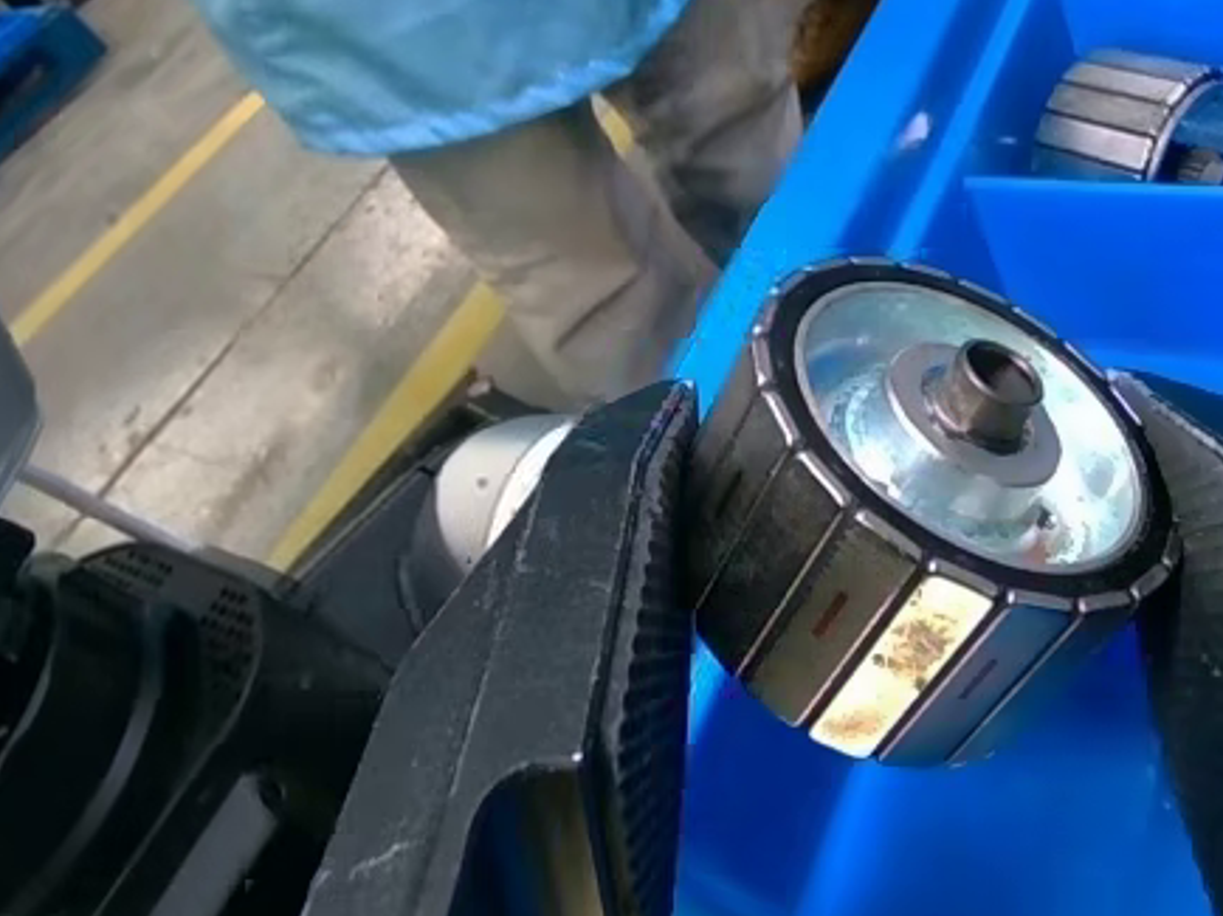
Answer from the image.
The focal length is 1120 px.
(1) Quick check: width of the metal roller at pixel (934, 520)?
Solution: 0.032 m
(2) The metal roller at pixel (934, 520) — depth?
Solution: 0.075 m
